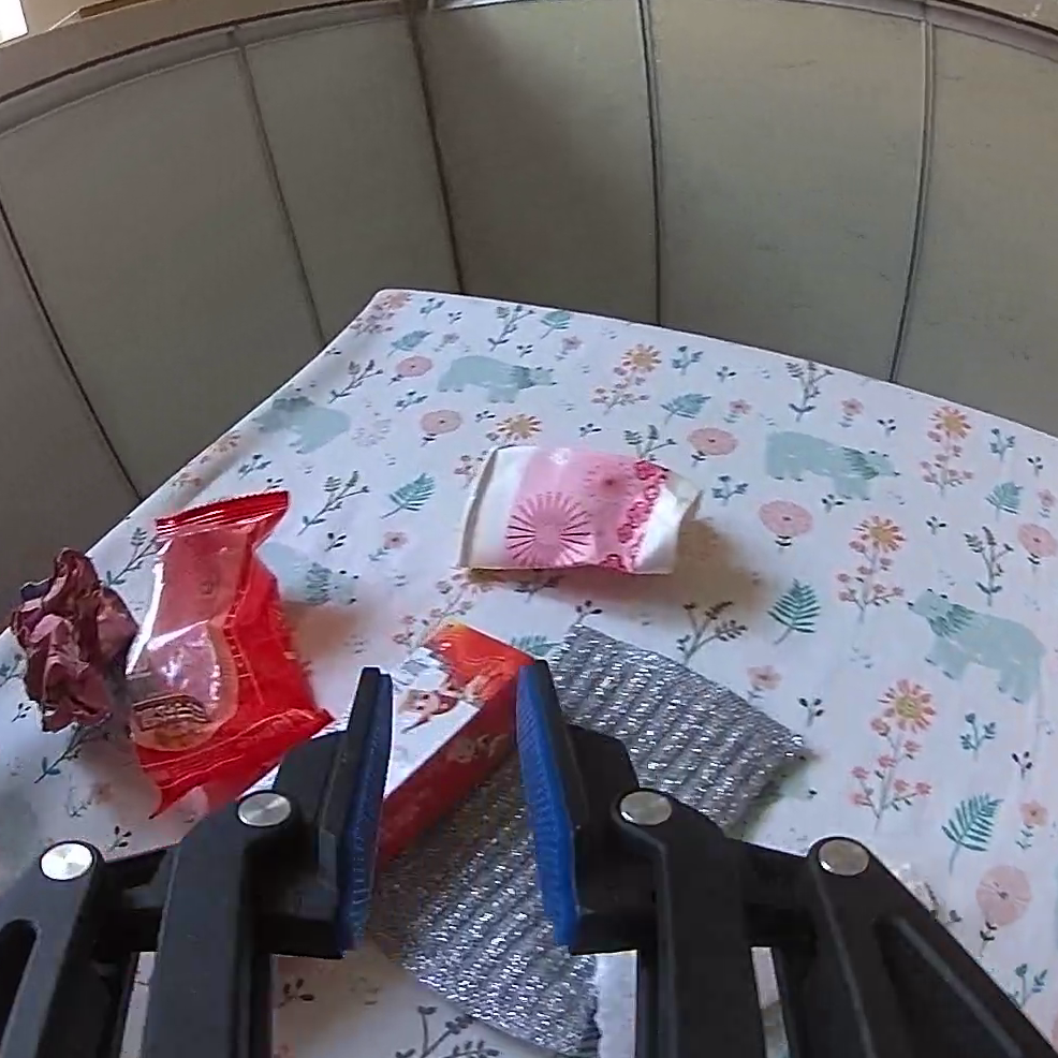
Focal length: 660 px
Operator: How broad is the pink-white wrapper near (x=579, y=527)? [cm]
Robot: That'd be about 4.7 centimeters.
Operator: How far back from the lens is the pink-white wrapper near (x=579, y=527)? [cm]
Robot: 24.0 centimeters.
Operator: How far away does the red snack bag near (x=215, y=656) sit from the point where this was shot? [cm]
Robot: It's roughly 21.6 centimeters from the lens.
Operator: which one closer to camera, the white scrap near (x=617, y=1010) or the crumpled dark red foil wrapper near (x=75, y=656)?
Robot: Looks like the white scrap.
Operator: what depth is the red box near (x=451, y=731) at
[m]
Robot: I'd say 0.179 meters.
